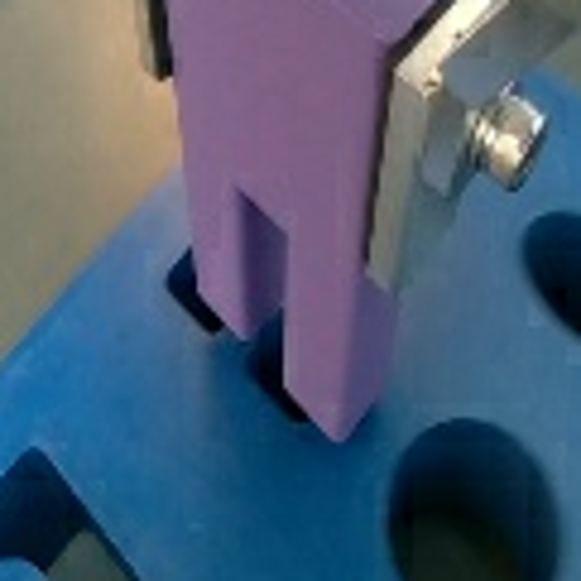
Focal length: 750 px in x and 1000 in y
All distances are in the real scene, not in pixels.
Kindly provide the distance between the point at (170, 444) and the point at (304, 36). Answer: 0.109 m
Kindly provide the distance between the point at (333, 122) and the point at (112, 295). Answer: 0.118 m
Kindly provide the distance between the point at (16, 396) and the point at (367, 261). Answer: 0.119 m
From the camera, how far is the point at (367, 261)? Answer: 0.140 m
What's the camera depth reading for the point at (304, 36)? Answer: 0.119 m
Work out how far the point at (333, 122) is from the camera's viewpoint. Answer: 0.124 m
Which one is closer to the lens, the point at (204, 223) or the point at (112, 295), in this image? Answer: the point at (204, 223)
Tell me how far into the scene the point at (16, 396) sits, measured from the camera. Answer: 0.210 m
